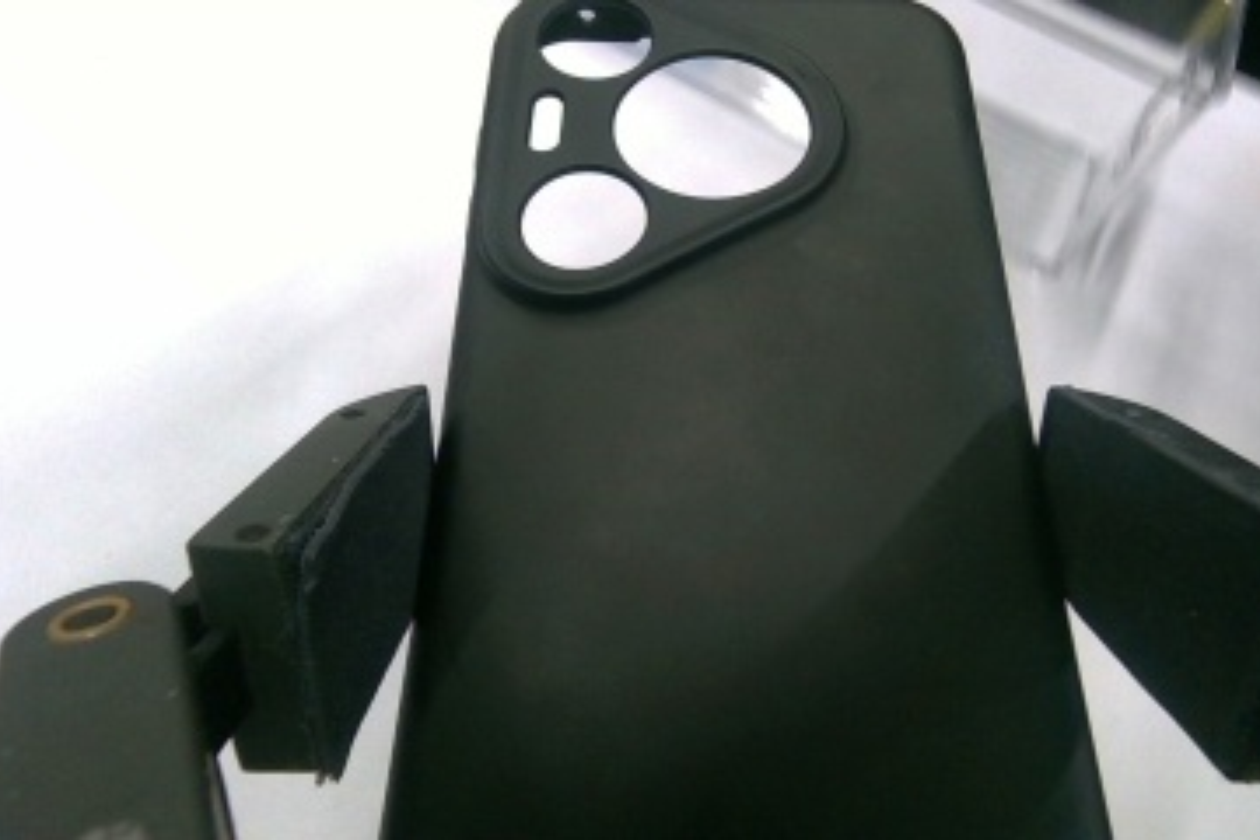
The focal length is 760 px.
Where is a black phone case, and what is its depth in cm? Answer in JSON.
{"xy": [743, 642], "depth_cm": 7.7}
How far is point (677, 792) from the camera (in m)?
0.07
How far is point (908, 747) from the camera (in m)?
0.07
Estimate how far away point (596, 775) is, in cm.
7.3
